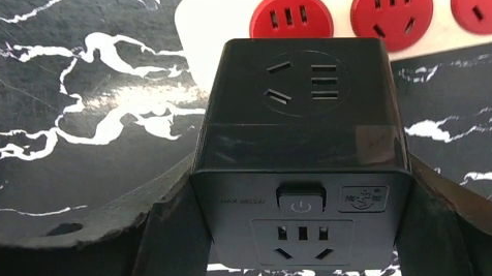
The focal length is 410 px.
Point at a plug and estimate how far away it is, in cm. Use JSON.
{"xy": [301, 179], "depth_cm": 10.6}
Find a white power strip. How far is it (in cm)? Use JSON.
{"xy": [214, 13], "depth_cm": 17.2}
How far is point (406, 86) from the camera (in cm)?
22.9
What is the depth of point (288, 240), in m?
0.12
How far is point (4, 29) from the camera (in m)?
0.20
